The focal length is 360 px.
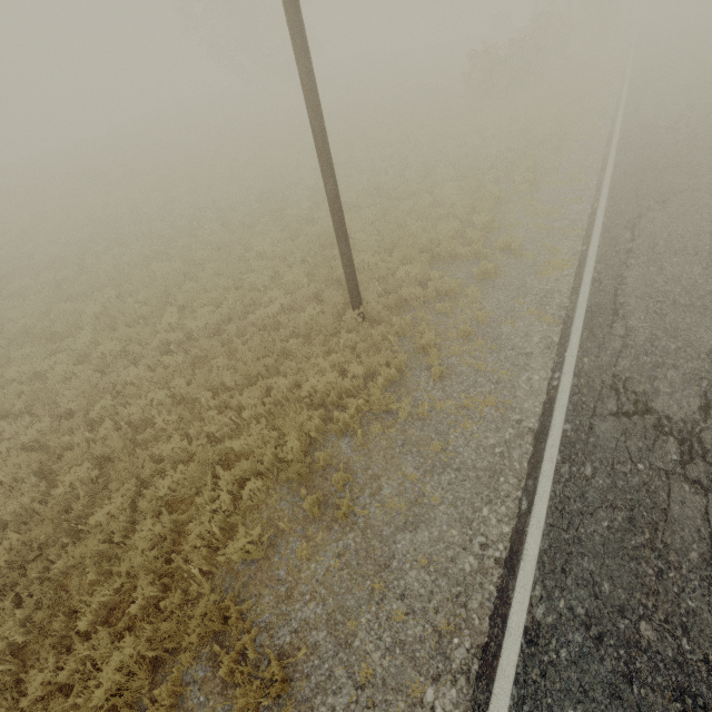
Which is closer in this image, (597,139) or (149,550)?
(149,550)

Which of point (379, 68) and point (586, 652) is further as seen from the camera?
point (379, 68)

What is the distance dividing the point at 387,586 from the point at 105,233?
17.7 metres

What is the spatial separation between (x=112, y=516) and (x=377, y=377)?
17.2 feet

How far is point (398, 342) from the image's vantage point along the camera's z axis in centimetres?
809

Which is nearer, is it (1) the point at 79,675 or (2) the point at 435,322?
(1) the point at 79,675

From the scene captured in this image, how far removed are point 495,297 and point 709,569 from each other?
235 inches

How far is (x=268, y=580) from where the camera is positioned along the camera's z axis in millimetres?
5051

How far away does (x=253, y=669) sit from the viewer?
4375 millimetres

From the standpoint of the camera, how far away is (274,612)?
4.76 metres

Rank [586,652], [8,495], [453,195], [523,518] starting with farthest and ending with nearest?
[453,195] > [8,495] > [523,518] > [586,652]

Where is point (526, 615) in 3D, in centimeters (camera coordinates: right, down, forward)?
(200, 304, 417)

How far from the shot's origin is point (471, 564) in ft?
15.6

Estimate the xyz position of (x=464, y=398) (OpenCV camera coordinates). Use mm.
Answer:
(2034, 803, 6676)

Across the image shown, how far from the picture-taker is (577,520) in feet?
15.6

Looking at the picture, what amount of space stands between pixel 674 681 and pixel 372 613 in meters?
3.15

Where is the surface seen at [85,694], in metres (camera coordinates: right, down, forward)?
(-3.50, 4.38, 4.61)

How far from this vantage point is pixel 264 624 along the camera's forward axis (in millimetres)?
4684

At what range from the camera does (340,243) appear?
7.63 meters

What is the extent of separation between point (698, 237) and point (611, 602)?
8.91 metres

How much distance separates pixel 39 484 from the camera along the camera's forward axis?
273 inches

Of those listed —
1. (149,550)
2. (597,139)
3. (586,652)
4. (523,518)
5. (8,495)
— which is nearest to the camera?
(586,652)
